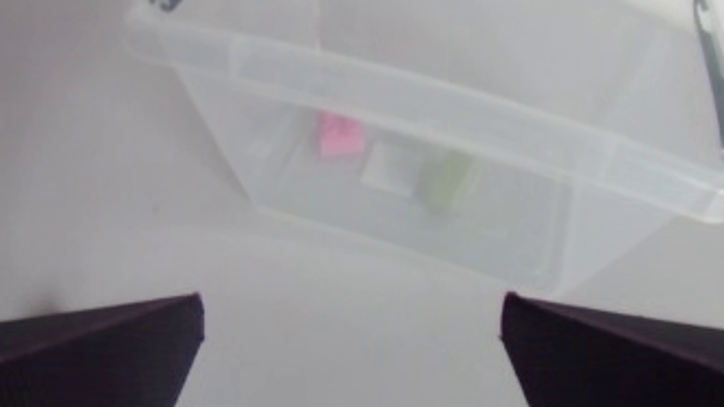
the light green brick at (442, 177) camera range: 0.360 meters.
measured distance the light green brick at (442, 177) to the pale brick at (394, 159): 0.038 meters.
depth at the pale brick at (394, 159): 0.368 meters.
